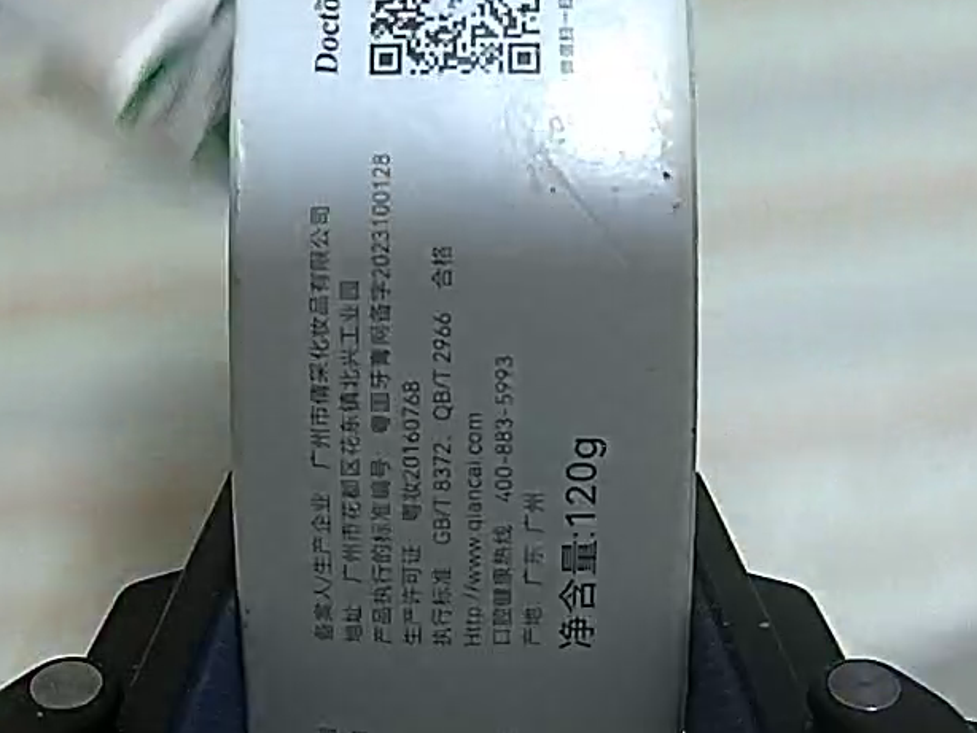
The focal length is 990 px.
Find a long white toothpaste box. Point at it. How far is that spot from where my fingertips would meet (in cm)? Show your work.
Where the fingertips would meet: at (468, 522), depth ≈ 12.9 cm
Long white toothpaste box: at (465, 245), depth ≈ 9.5 cm
Forward = object depth - fingertip depth = 9.5 - 12.9 = -3.4 cm
Right of the fingertips ≈ -0.1 cm
Down from the fingertips ≈ -3.7 cm
Distance = sqrt(forward^2 + right^2 + down^2) = sqrt((-3.4)^2 + (-0.1)^2 + (-3.7)^2) = 5.0 cm
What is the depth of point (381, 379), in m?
0.094
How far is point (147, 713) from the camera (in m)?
0.076
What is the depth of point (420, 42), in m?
0.096
